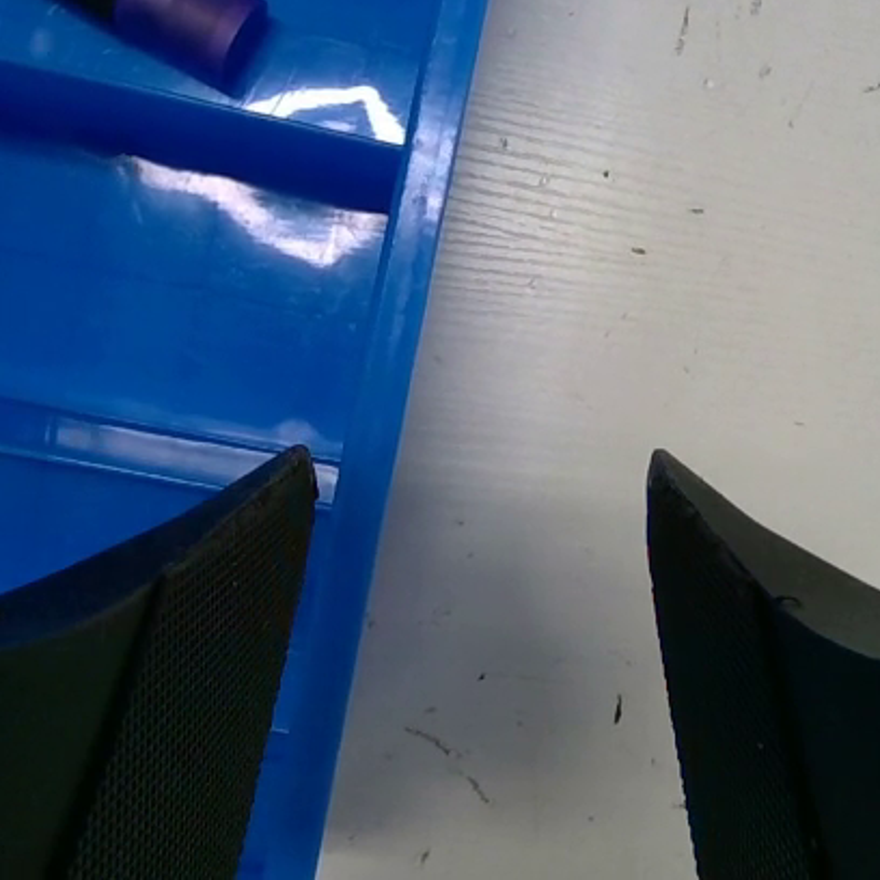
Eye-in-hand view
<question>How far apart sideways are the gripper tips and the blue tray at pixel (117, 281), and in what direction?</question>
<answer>The sideways correction needed to align the end effector with the blue tray is 10.6 centimeters to the left.</answer>
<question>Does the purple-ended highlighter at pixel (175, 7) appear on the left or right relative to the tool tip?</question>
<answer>Measured against the claw, the purple-ended highlighter lies left.</answer>
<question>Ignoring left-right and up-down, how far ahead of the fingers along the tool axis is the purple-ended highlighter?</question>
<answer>The approach depth from the fingertips to the purple-ended highlighter is about 13.2 centimeters.</answer>
